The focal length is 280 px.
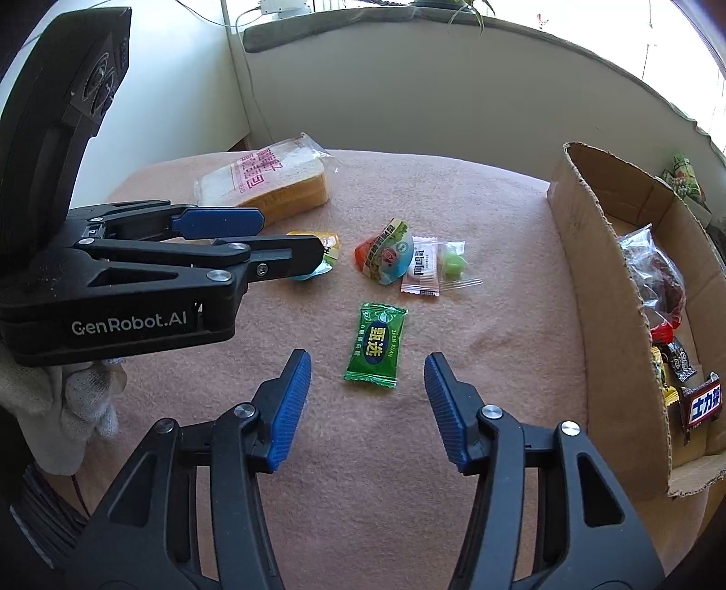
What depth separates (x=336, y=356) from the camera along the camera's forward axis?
143 mm

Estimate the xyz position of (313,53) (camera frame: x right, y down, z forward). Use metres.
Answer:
(-0.116, -0.532, 0.465)

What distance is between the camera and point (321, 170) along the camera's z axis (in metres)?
0.196

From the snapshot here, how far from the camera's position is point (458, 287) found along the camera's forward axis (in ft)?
0.530

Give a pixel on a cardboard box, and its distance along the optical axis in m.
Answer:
(603, 290), 0.109 m

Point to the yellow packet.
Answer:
(328,250)

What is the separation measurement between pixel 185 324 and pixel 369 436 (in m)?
0.093

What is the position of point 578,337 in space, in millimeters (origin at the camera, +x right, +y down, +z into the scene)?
(132, 31, 133)

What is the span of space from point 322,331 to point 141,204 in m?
0.133

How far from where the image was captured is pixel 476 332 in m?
0.144

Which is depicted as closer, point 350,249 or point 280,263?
point 280,263

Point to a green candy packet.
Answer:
(376,346)

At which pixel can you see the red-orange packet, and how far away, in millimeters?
[386,256], 159 millimeters

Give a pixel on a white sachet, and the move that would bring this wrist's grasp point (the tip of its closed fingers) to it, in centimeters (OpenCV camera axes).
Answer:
(423, 268), offset (3.4, -4.8, 3.7)

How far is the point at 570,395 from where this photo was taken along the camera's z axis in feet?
0.372

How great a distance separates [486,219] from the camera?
0.197 metres

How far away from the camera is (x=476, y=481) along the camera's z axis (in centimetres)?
9.6

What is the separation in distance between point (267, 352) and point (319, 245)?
67mm

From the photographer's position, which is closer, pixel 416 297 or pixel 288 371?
pixel 288 371

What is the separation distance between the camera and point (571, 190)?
14.9 centimetres

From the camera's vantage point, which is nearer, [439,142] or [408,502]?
[408,502]

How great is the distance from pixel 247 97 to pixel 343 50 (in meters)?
0.303
